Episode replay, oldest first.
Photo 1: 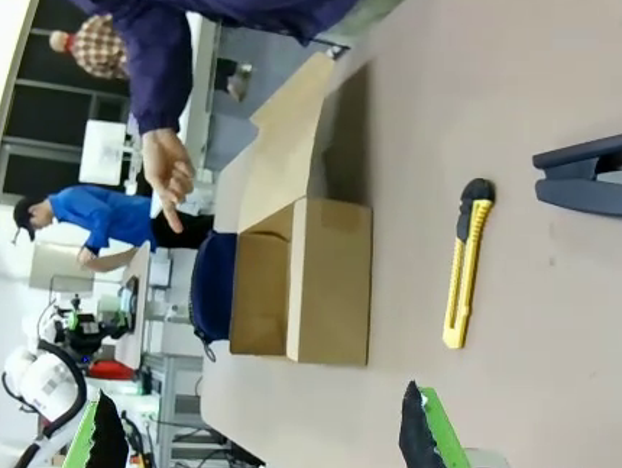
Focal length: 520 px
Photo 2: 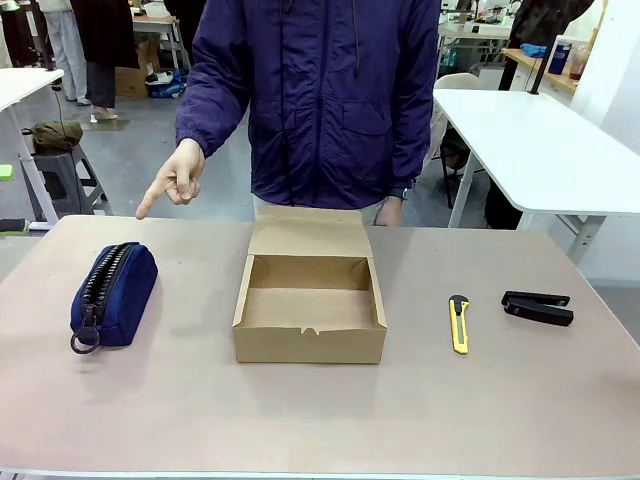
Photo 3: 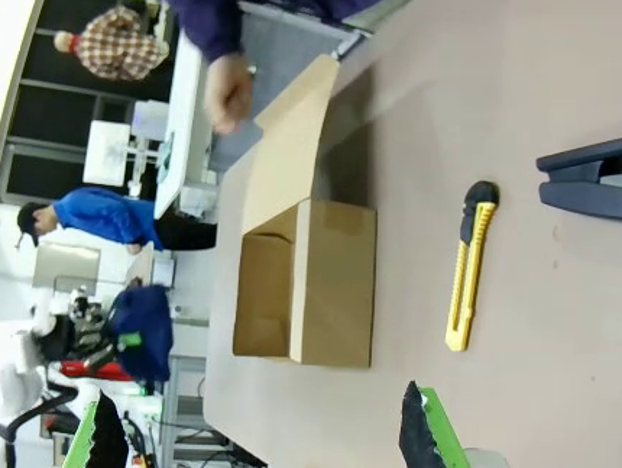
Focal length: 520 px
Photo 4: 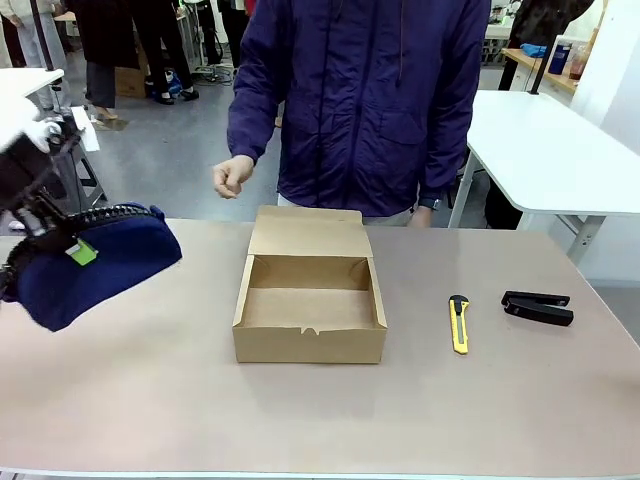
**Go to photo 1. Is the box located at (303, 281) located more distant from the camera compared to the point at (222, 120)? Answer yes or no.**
no

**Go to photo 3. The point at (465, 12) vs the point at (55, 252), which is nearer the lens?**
the point at (465, 12)

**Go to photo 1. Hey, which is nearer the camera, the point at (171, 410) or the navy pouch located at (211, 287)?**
the navy pouch located at (211, 287)

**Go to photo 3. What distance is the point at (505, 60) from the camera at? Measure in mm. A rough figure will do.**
approx. 435 millimetres

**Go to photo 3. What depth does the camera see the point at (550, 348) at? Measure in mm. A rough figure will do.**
approx. 356 millimetres

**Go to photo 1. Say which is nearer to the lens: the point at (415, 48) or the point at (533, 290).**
the point at (533, 290)

